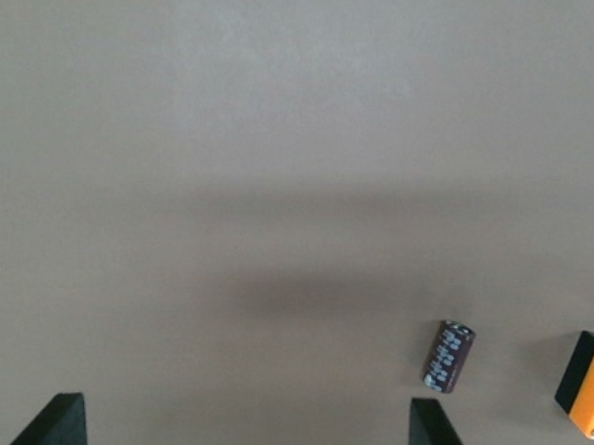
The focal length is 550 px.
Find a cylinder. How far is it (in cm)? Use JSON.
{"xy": [447, 357], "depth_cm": 50.4}
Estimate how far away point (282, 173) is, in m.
0.504
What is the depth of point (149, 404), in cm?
54.9
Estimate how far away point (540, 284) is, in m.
0.514
